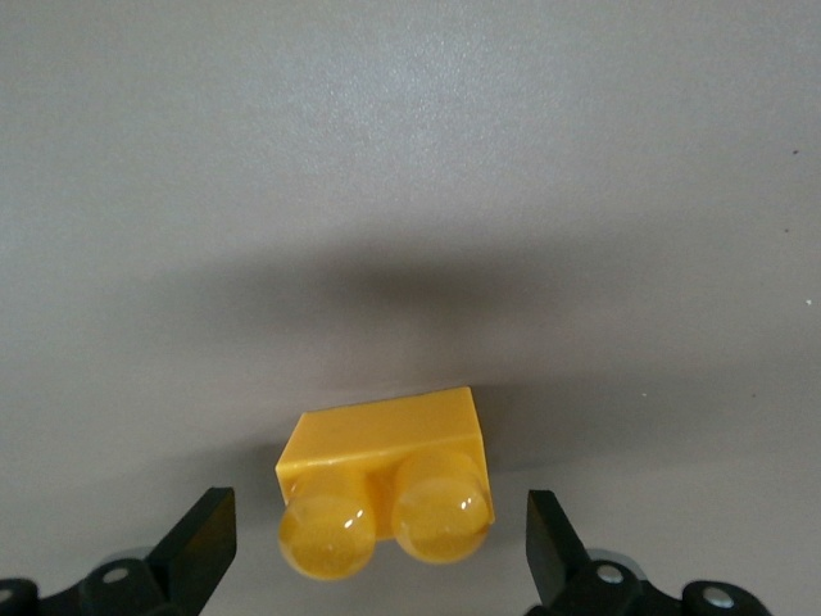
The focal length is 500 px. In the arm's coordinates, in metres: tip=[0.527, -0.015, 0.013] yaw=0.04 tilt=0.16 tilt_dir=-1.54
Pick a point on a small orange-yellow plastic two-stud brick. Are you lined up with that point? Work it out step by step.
Small orange-yellow plastic two-stud brick: at (389, 469)
Going straight down, the gripper lands at: (383, 501)
Error right in the picture ≈ 0.003 m
Error up in the picture ≈ 0.018 m
Picture right, in the arm's axes = (cos(yaw), sin(yaw)) = (cos(0.04), sin(0.04)) = (0.999, 0.040)
Picture up, in the arm's axes = (-sin(yaw), cos(yaw)) = (-0.040, 0.999)
Move = error right × picture right + error up × picture up = 0.003 × (0.999, 0.040) + 0.018 × (-0.040, 0.999) = (0.002, 0.018) m
Target = tip + move = (0.527, -0.015) + (0.002, 0.018) = (0.529, 0.003) m
Length of the move = √(0.002² + 0.018²) = 0.018 m
Lined up (within 0.02 m)? 0.018 < 0.02, so yes
